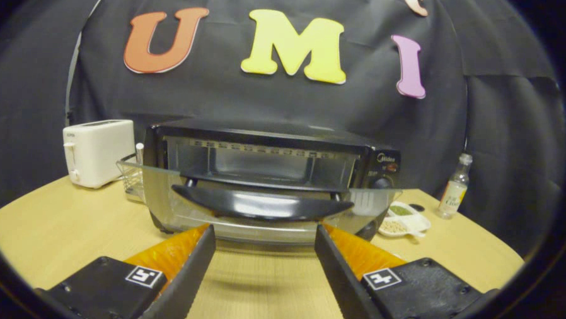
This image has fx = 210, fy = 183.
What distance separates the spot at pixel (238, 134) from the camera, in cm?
23.3cm
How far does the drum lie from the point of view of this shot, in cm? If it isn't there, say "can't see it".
can't see it
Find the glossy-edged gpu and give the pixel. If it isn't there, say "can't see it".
can't see it
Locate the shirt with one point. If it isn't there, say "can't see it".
can't see it
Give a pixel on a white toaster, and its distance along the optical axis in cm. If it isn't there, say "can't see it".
(97, 151), 33.1cm
